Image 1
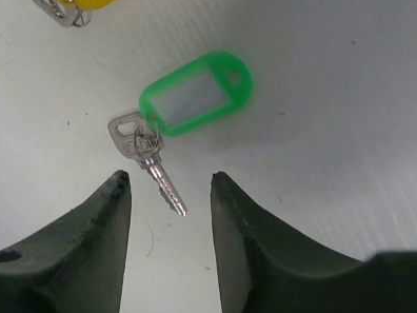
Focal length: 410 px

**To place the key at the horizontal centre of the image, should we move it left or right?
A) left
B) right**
B) right

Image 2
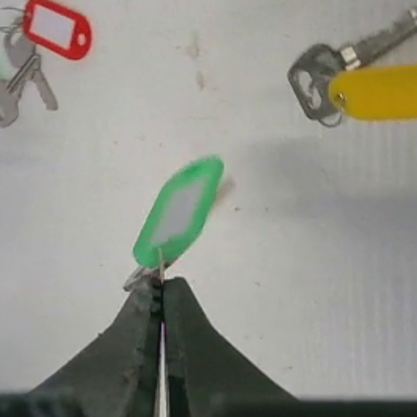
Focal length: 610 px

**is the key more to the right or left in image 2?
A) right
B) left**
A) right

